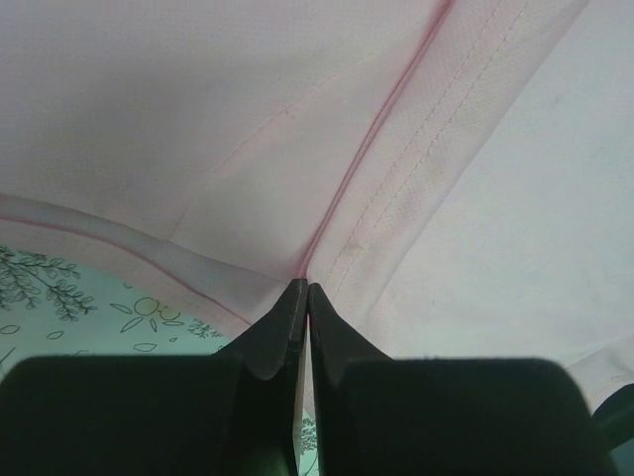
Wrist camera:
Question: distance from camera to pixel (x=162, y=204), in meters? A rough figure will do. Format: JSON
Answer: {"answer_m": 0.14}

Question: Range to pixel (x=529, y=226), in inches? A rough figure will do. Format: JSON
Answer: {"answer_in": 7}

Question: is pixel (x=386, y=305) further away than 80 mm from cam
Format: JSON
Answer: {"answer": true}

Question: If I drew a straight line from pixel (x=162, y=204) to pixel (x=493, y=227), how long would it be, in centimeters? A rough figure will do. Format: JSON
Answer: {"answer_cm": 14}

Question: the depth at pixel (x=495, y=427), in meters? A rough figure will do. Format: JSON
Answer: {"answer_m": 0.03}

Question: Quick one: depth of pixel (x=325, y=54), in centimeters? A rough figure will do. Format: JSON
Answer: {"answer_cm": 12}

